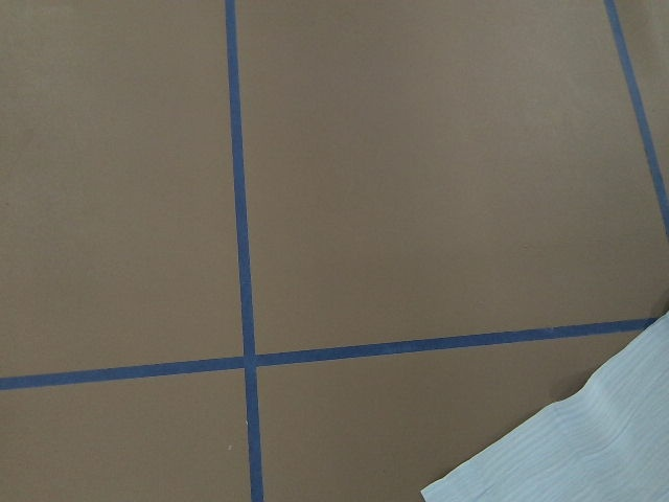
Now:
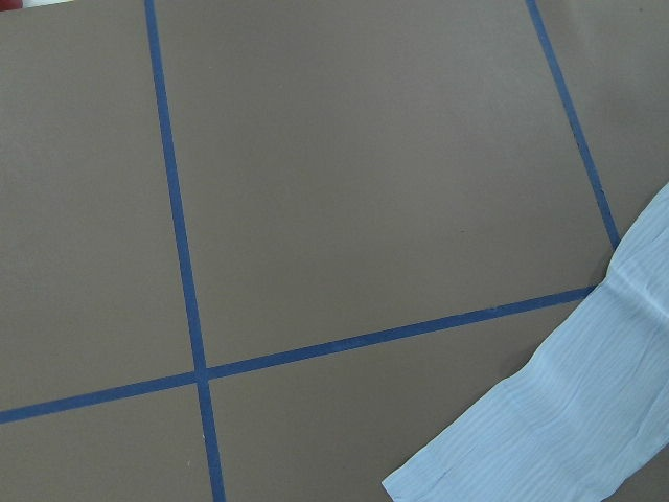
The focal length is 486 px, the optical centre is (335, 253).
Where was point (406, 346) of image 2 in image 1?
[458, 357]
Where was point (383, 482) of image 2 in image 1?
[422, 491]
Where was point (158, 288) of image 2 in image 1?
[215, 269]
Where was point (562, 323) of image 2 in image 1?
[619, 352]
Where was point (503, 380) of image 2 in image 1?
[554, 402]
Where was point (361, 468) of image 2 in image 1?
[401, 474]
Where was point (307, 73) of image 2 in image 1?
[383, 70]
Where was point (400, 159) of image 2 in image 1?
[469, 167]
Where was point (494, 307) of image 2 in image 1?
[552, 328]
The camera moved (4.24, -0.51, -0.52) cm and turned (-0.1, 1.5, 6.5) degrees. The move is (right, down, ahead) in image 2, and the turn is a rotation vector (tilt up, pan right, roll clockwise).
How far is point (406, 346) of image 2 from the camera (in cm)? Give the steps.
In image 1: (458, 357)
Lens distortion: small
Without the rotation = (458, 357) rotated by (0.1, -1.5, -6.5) degrees = (455, 342)
Shift in x = 455 - 406 = 49 px
Pixels from centre = 455 - 335 = 120 px
Depth = (focal length × move right - pixels from centre × move ahead) / shift = (486 × 4.24 - 120 × (-0.52)) / 49 = (2060.64 - (-62.4)) / 49 = 2123.04 / 49 = 43.3 cm
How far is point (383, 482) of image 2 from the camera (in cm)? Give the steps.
In image 1: (422, 491)
Lens distortion: small
Without the rotation = (422, 491) rotated by (0.1, -1.5, -6.5) degrees = (435, 478)
Shift in x = 435 - 383 = 52 px
Pixels from centre = 435 - 335 = 100 px
Depth = (focal length × move right - pixels from centre × move ahead) / shift = (486 × 4.24 - 100 × (-0.52)) / 52 = (2060.64 - (-52)) / 52 = 2112.64 / 52 = 40.6 cm
